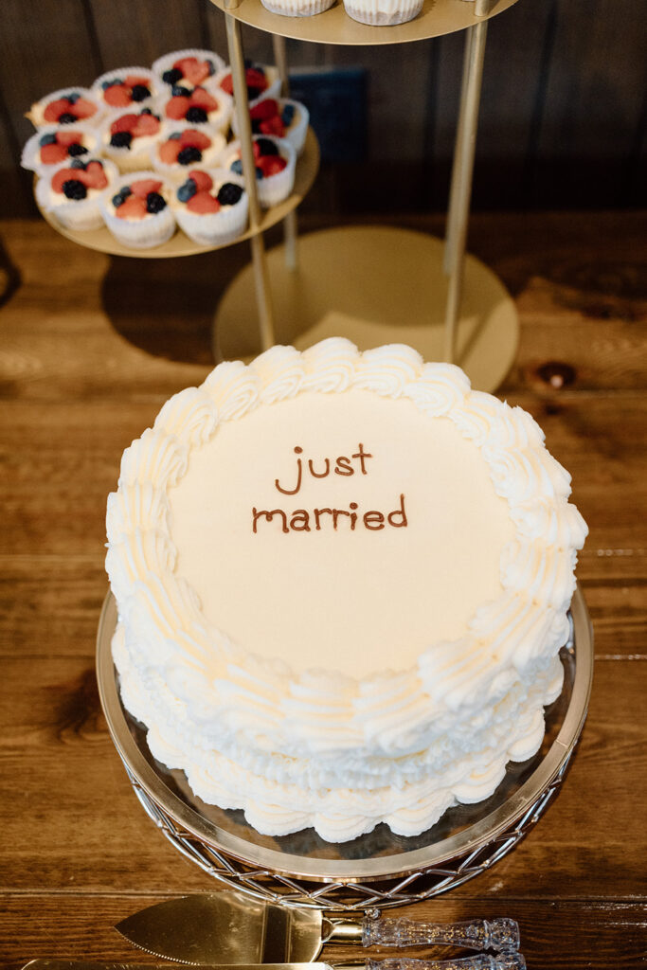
Estimate the camera's range to the round cake at (339, 587). Round it.
Answer: About 71 cm from the camera.
Estimate the distance between the camera and the gold stand rod at (463, 180). Round it.
Answer: Looks like 92 cm.
Which one is more in the foreground, the white paper cupcake liner at (71, 207) or the cake knife at (286, 932)?
Answer: The cake knife is in front.
please estimate depth for the spot at (639, 167)
Round it.
Answer: 114 cm, roughly.
